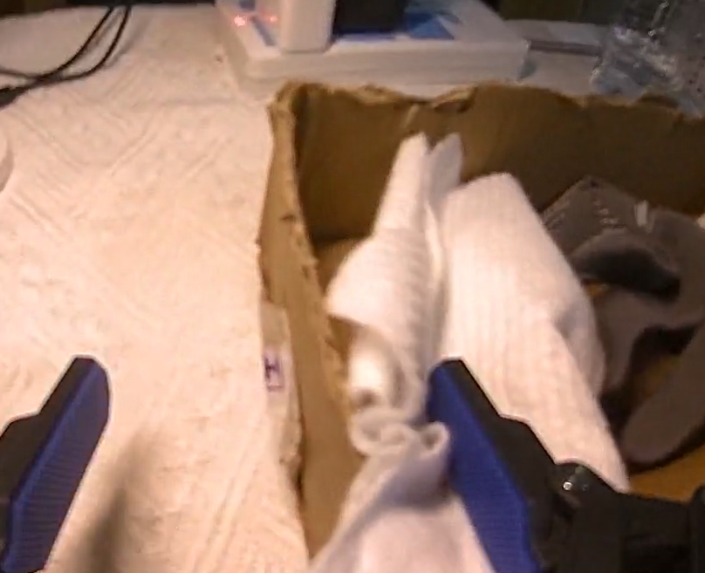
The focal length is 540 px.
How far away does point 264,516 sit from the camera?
0.451ft

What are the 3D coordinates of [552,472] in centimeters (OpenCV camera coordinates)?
(3.4, 3.1, 8.0)

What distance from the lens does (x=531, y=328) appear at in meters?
0.120

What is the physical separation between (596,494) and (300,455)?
0.257 ft

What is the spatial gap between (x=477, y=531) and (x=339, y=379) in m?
0.038

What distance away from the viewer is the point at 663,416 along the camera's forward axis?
0.471 feet

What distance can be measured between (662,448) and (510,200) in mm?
93

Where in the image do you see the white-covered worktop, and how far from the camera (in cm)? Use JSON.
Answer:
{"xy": [127, 279], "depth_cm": 17.0}

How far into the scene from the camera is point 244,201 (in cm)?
20.4

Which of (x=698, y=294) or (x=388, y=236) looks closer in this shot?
(x=388, y=236)

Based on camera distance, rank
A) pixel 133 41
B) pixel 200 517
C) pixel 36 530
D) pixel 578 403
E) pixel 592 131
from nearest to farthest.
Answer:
pixel 36 530, pixel 578 403, pixel 200 517, pixel 592 131, pixel 133 41

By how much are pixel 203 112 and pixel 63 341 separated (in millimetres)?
131

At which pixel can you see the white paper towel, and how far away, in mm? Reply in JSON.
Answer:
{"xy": [476, 279], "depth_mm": 133}

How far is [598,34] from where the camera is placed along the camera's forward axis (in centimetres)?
39.7

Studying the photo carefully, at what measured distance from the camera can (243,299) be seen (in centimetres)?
17.7

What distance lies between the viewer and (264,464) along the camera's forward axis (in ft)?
0.482

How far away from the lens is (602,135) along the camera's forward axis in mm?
190

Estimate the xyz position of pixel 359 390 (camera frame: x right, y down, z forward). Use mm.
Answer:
(1, 19, 95)

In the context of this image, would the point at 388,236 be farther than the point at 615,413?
No
